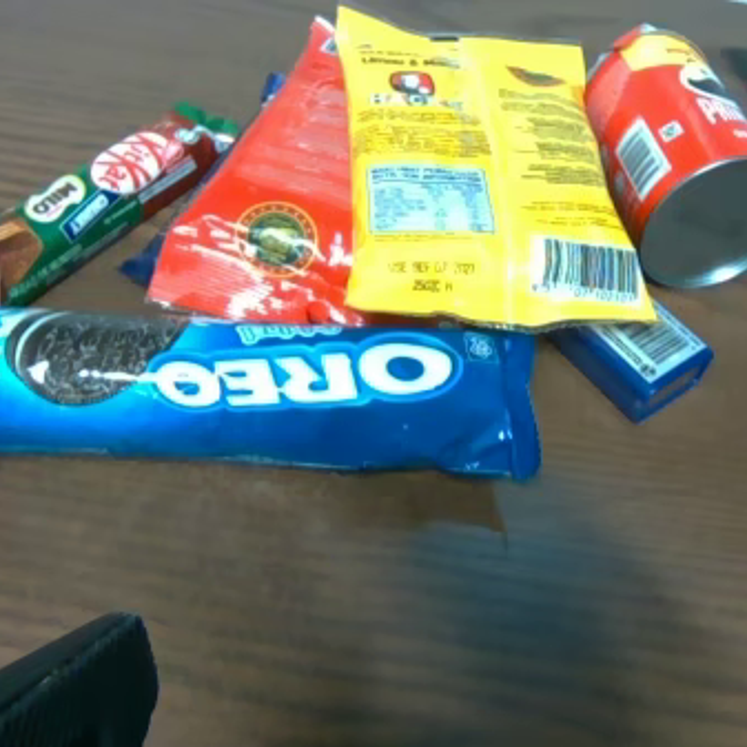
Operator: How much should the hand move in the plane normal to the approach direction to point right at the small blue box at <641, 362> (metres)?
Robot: right by 0.060 m, down by 0.031 m
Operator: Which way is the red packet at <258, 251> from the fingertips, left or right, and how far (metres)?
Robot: left by 0.078 m
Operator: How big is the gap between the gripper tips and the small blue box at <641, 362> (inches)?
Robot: 7.3 in
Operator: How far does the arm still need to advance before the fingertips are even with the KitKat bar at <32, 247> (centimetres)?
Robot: 18.5 cm
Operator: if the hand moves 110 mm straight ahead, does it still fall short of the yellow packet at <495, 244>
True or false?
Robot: true
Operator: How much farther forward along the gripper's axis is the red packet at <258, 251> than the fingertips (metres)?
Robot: 0.184 m
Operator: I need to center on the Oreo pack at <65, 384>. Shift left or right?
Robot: left
